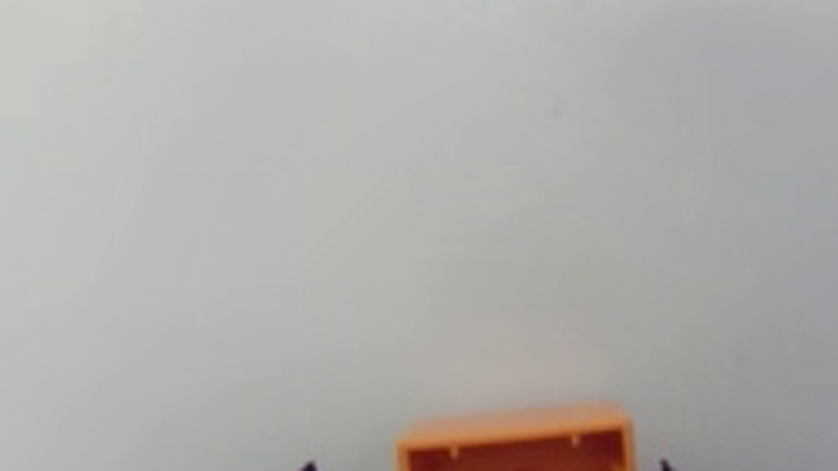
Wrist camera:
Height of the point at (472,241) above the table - 0.0 centimeters
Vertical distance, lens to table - 12.1 centimeters
